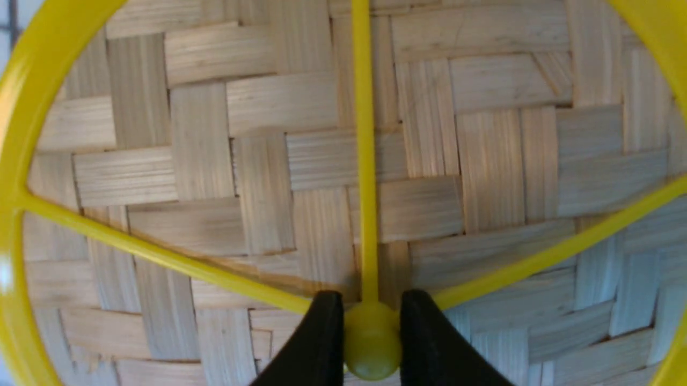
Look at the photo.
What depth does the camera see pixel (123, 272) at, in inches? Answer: 5.3
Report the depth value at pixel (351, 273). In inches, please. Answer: 4.9
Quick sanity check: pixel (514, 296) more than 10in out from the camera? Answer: no
